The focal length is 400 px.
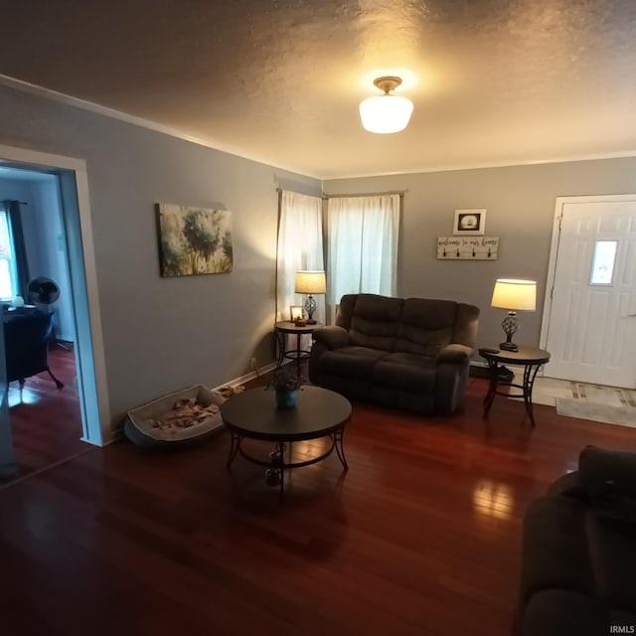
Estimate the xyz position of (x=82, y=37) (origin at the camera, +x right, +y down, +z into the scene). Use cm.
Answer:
(-107, -127, 183)

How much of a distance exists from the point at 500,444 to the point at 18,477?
11.1 ft

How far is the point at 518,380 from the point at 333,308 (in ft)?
8.25

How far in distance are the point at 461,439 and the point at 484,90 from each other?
246 centimetres

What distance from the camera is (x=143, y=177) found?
3131 mm

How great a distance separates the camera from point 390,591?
69.4 inches

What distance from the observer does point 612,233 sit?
415 cm

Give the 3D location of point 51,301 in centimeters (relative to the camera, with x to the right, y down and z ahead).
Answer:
(-341, -21, 514)

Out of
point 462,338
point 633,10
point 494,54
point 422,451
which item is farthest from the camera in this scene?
point 462,338

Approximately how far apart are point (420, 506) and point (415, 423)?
1.16m

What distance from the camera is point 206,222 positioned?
371 cm

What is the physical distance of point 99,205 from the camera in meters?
2.84

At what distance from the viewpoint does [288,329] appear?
4484 millimetres

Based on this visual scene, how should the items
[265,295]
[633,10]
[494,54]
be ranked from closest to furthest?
[633,10]
[494,54]
[265,295]

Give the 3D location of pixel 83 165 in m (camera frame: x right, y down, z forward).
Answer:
(-1.57, -1.03, 2.71)

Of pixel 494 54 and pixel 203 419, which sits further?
pixel 203 419

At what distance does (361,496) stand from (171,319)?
215 centimetres

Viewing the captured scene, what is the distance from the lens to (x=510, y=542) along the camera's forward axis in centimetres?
207

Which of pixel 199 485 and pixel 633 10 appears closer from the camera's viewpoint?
pixel 633 10

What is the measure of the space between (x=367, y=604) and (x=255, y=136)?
11.2 feet

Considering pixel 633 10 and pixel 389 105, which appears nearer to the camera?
pixel 633 10

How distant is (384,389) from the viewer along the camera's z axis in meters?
3.74

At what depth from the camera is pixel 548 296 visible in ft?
14.8
